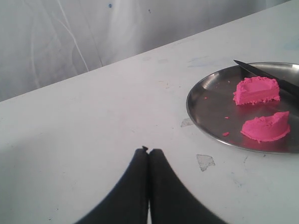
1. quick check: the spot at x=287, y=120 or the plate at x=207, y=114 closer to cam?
The spot at x=287, y=120
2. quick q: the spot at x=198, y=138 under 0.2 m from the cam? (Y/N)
N
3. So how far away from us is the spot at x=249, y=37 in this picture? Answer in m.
0.709 m
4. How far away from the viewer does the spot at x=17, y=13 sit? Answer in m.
0.631 m
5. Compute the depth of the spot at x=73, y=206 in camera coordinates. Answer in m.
0.325 m
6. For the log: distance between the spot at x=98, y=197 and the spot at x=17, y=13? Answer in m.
0.549 m
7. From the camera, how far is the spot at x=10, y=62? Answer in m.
0.679 m
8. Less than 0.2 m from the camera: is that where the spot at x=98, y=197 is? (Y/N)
N
